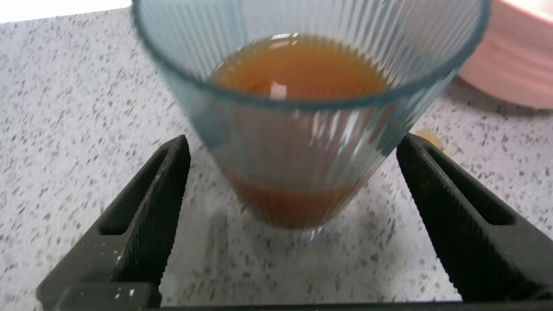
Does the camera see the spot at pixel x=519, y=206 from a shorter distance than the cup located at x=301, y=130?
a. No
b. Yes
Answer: a. No
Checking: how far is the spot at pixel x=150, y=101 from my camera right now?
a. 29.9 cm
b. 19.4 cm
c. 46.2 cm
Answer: b. 19.4 cm
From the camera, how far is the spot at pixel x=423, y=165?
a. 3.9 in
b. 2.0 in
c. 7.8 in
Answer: a. 3.9 in
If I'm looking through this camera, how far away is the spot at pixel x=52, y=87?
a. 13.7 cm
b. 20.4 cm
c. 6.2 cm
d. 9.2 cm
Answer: b. 20.4 cm
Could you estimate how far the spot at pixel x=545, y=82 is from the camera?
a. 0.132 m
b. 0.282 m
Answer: a. 0.132 m
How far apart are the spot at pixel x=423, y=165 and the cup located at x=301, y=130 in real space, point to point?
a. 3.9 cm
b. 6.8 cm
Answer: b. 6.8 cm
